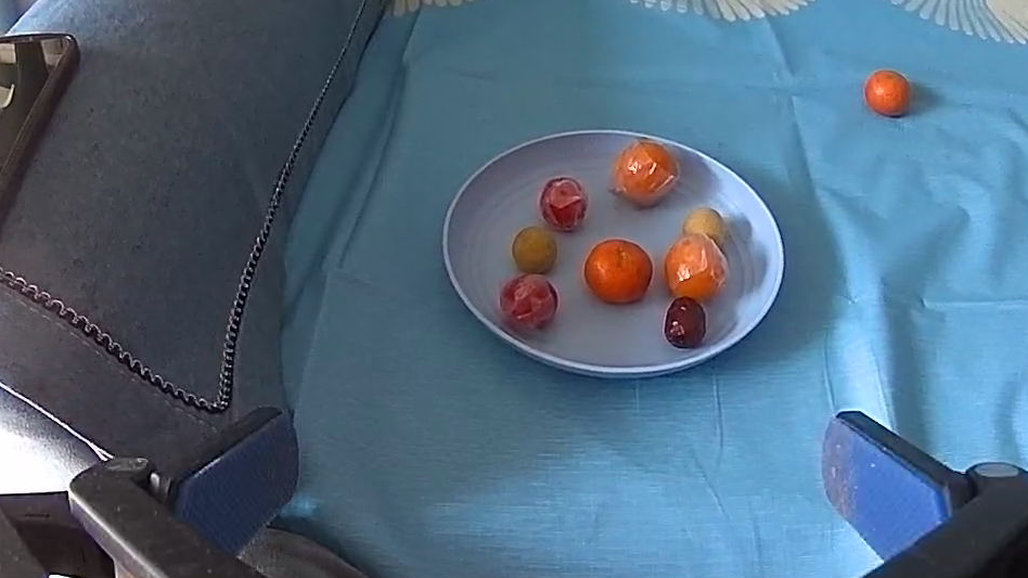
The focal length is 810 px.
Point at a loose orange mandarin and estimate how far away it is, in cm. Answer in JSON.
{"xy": [887, 93], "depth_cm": 59.3}
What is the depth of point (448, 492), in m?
0.373
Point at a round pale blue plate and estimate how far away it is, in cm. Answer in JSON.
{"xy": [480, 203], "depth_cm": 49.4}
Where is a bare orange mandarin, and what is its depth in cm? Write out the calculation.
Location: (618, 272)
Edges: (582, 272), (653, 272)
Span in the image = 653 - 582 = 71 px
Actual span ≈ 4.0 cm
Distance = focal length × actual span / span in the image = 810 × 4.0 / 71 = 45.6 cm
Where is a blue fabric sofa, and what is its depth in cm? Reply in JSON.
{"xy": [198, 62], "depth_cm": 40.3}
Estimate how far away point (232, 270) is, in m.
0.393
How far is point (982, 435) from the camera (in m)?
0.395
